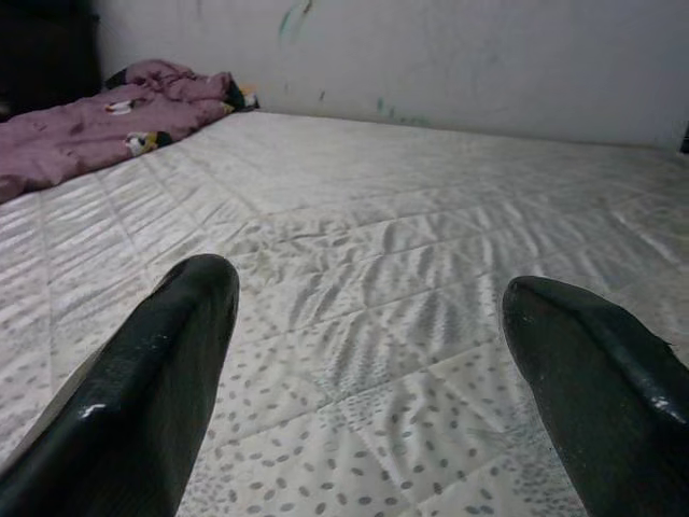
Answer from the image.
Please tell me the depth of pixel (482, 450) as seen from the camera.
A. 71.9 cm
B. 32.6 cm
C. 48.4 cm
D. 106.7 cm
B. 32.6 cm
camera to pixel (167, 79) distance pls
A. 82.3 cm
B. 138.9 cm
B. 138.9 cm
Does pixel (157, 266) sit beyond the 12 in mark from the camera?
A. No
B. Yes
B. Yes
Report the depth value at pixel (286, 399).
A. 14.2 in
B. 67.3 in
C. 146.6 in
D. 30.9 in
A. 14.2 in
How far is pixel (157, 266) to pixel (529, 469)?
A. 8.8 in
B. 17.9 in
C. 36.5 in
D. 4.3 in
B. 17.9 in
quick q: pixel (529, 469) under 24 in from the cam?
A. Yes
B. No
A. Yes
